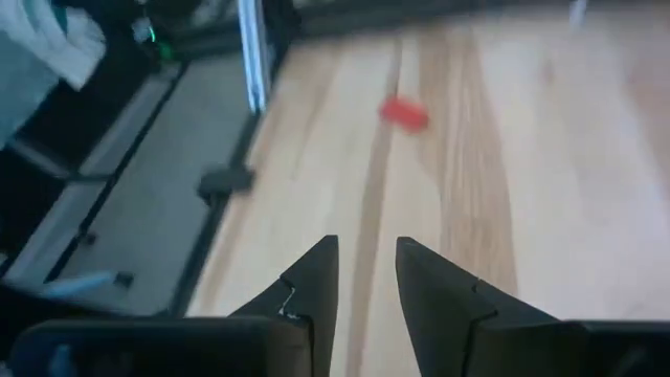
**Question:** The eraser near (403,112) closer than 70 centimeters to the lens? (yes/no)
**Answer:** yes

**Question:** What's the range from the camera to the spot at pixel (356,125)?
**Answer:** 32.1 centimeters

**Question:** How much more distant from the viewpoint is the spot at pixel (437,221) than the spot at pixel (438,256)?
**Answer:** 15.6 centimeters

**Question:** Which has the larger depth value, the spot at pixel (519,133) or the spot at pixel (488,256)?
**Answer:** the spot at pixel (519,133)

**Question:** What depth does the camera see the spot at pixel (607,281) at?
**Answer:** 19.5 centimeters

